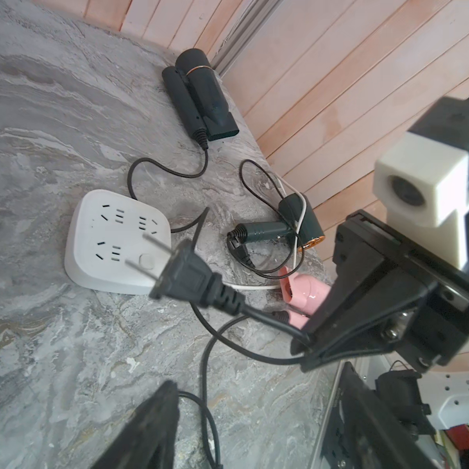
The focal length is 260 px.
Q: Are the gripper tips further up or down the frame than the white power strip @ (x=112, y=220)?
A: In the frame, the gripper tips appear further down.
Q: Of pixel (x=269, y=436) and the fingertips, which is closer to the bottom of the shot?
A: Pixel (x=269, y=436) is closer to the bottom edge than the fingertips.
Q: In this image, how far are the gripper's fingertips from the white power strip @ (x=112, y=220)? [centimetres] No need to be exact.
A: The fingertips are 24 centimetres from the white power strip @ (x=112, y=220).
